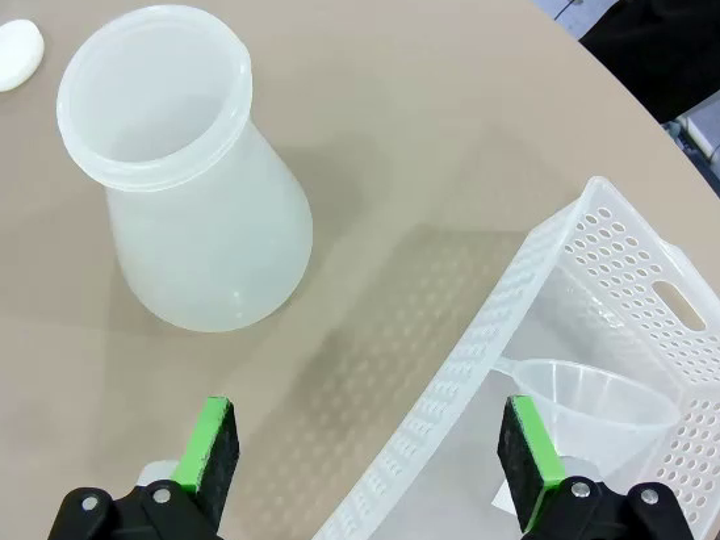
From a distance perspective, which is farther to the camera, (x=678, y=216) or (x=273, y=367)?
(x=678, y=216)

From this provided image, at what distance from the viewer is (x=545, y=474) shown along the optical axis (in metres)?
0.096

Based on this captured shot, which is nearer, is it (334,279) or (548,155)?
(334,279)

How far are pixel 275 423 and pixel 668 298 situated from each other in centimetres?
29.9

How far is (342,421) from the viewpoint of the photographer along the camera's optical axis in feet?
0.847

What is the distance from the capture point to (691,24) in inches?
21.34

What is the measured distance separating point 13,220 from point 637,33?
87.8cm

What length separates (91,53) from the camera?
0.092 m

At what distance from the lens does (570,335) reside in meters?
0.293

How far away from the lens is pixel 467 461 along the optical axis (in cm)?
26.8

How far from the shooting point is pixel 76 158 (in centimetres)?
9.2

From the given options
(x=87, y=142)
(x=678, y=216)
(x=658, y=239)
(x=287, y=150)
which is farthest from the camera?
(x=678, y=216)

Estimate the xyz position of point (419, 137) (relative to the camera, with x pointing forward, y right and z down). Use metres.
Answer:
(0.290, 0.038, -0.083)

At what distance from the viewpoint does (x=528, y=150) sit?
30.5 centimetres

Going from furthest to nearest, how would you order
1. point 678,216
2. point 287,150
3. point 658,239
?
1. point 678,216
2. point 287,150
3. point 658,239

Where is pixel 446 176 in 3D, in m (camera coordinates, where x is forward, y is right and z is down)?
(0.290, 0.054, -0.058)

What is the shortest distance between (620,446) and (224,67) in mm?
336

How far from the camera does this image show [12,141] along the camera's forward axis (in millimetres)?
241

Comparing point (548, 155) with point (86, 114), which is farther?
point (548, 155)

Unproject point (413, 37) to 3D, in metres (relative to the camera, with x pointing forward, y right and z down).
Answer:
(0.300, 0.037, -0.160)

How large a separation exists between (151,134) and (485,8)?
0.310m

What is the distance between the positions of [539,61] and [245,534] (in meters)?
0.377

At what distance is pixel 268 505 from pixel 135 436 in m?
0.084
